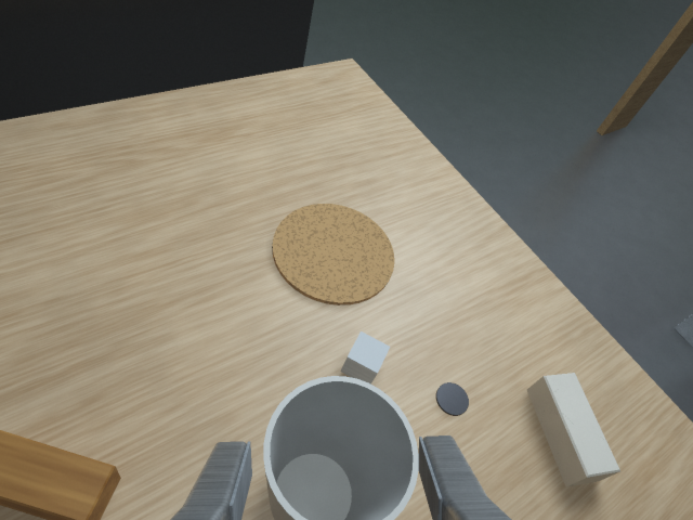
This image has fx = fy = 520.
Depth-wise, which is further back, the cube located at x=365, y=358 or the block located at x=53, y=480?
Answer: It would be the cube.
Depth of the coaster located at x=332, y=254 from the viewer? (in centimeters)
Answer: Approximately 43.7 centimeters.
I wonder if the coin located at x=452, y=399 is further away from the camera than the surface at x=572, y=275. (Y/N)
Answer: N
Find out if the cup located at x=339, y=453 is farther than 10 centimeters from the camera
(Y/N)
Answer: Y
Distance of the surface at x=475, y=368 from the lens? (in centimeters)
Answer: Depth: 40.5 centimeters.
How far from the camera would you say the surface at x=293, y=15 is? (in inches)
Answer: About 26.6 inches from the camera.
